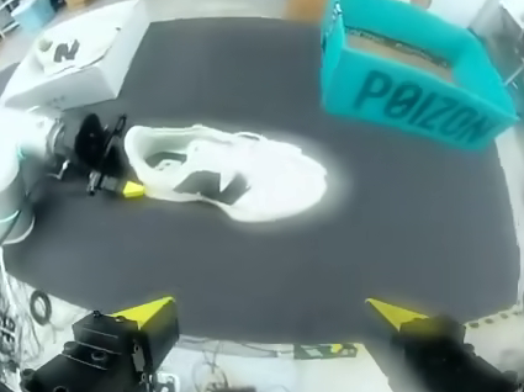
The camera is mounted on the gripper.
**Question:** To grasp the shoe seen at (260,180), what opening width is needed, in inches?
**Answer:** roughly 4.0 inches

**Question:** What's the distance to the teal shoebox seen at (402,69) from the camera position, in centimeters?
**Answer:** Approximately 32.3 centimeters.

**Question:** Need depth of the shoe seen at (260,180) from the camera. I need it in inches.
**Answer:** 13.4 inches from the camera.

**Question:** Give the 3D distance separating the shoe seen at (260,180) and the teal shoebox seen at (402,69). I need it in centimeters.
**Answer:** About 27.8 centimeters.

